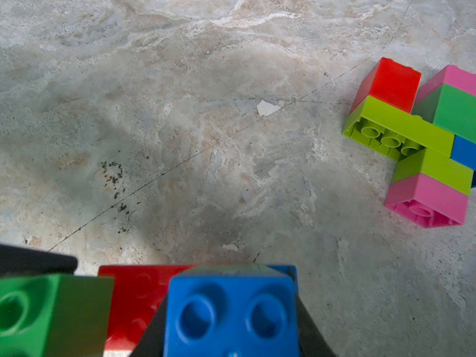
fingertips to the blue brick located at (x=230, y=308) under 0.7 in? no
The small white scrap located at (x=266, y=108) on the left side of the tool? no
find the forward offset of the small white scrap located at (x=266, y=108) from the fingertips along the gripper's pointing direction Something like 5.7 in.
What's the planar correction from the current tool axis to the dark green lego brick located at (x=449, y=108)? The gripper should go 6.8 in to the right and 1.4 in up.
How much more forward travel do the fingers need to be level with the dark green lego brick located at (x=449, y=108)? 4.6 in along the approach axis.
